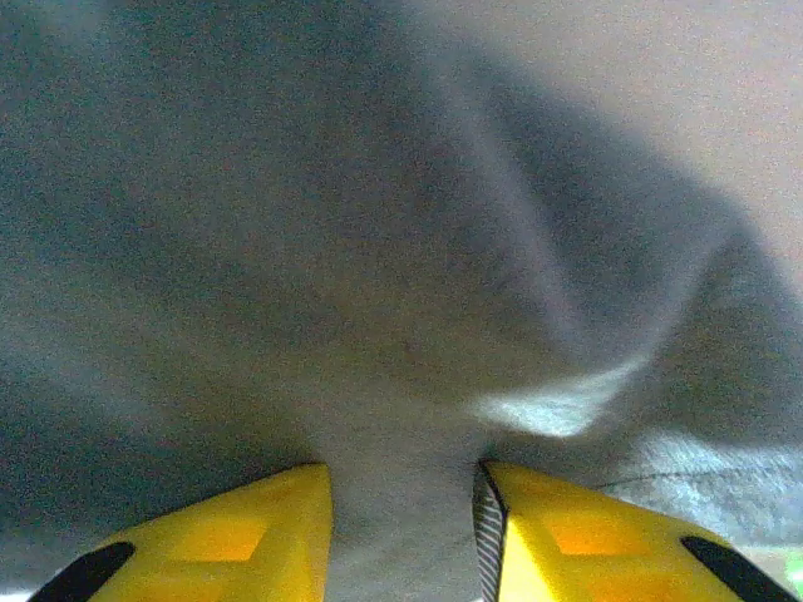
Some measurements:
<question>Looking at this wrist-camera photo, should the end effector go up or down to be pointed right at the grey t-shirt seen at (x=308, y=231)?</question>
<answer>up</answer>
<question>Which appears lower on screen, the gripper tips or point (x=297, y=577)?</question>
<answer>point (x=297, y=577)</answer>
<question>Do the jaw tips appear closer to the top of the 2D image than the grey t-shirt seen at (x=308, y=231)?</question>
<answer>no</answer>
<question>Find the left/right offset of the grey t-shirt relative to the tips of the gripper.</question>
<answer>left: 1.1 centimetres</answer>
